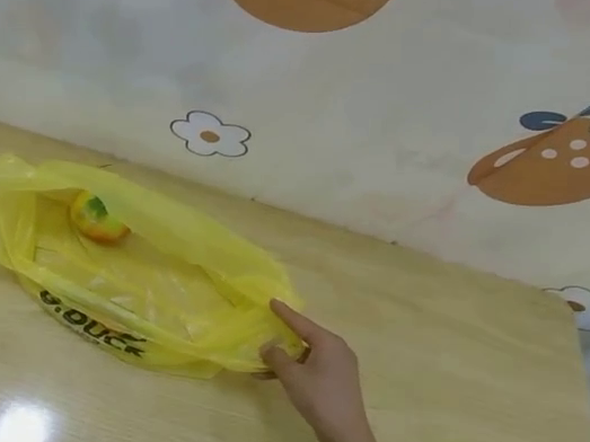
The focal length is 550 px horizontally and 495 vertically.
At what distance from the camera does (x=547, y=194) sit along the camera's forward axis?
0.665 metres

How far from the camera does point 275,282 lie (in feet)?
2.013

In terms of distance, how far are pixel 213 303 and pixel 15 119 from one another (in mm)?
354

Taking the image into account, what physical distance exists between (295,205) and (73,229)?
28.3cm

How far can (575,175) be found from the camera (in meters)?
0.630

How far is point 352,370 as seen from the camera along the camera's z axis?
1.634 ft

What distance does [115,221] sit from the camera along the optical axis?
562 millimetres

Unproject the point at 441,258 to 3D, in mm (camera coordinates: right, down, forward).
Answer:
(180, 55, 803)

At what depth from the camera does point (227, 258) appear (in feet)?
2.033

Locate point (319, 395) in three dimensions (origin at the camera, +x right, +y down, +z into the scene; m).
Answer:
(0.018, 0.156, 0.471)

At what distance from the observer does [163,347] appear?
538mm

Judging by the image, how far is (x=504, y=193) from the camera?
0.672m

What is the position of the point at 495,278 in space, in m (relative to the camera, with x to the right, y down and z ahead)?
(0.245, 0.083, 0.823)

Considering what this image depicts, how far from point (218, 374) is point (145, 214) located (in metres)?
0.196

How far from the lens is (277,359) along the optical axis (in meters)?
0.503
